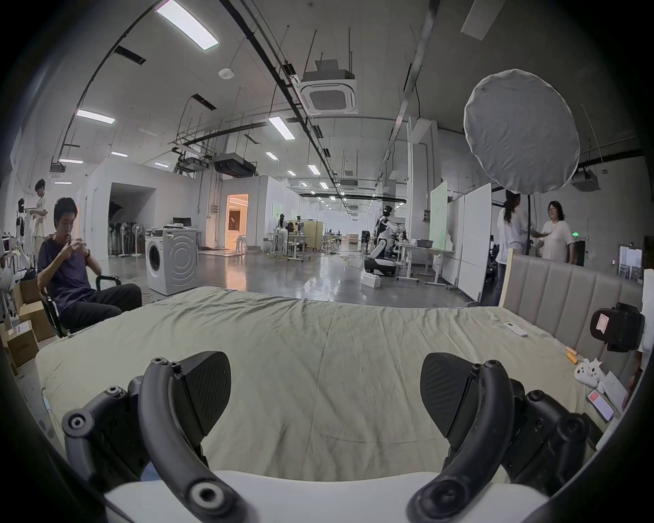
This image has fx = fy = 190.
Operator: The spot at pixel 239,397 — depth? (in metres)
Robot: 0.33 m
Operator: The spot at pixel 369,333 — depth? (in metres)
Robot: 0.70 m
Operator: The spot at pixel 414,301 — depth? (in metres)
Robot: 2.56 m
Operator: The spot at pixel 475,306 — depth? (in metres)
Robot: 2.25 m
